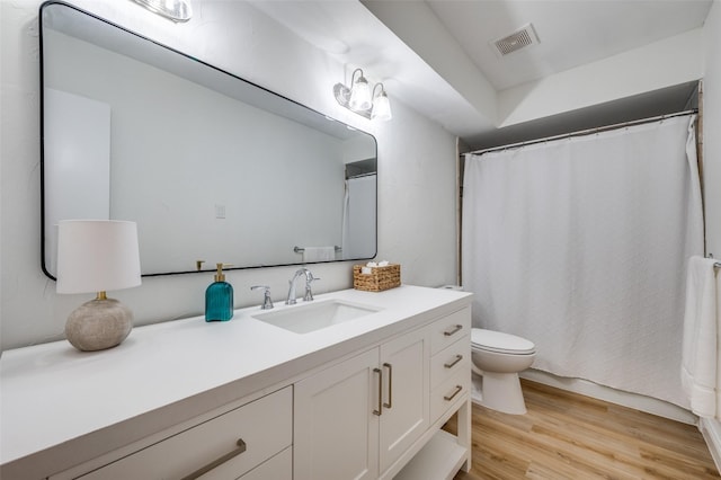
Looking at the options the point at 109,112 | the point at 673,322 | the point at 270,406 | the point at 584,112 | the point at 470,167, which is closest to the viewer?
the point at 270,406

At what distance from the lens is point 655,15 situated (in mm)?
1658

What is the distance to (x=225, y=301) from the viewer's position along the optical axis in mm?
990

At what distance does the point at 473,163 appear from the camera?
8.91ft

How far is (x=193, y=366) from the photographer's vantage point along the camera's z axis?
65cm

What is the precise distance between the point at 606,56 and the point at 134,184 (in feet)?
9.43

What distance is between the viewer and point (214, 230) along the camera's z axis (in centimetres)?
111

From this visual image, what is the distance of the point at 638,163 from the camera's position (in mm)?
1982

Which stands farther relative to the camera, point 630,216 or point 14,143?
point 630,216

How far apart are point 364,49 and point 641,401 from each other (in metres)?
2.85

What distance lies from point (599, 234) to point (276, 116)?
232cm

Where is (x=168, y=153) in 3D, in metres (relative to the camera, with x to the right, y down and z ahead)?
(-0.66, -0.30, 1.00)

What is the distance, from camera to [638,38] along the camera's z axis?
184 cm

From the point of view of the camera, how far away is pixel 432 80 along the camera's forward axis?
1.77 metres

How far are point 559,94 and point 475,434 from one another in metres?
2.46

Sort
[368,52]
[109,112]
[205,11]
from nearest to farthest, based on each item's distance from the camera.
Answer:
[109,112], [205,11], [368,52]

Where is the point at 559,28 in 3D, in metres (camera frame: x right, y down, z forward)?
(1.21, -1.29, 1.77)

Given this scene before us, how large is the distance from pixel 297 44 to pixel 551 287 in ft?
7.88

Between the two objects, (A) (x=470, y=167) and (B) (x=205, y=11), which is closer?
(B) (x=205, y=11)

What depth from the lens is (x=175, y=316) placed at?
39.2 inches

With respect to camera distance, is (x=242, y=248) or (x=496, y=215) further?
(x=496, y=215)

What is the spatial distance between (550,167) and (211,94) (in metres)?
2.41

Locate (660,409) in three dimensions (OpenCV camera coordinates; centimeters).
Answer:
(198, 112, 191)
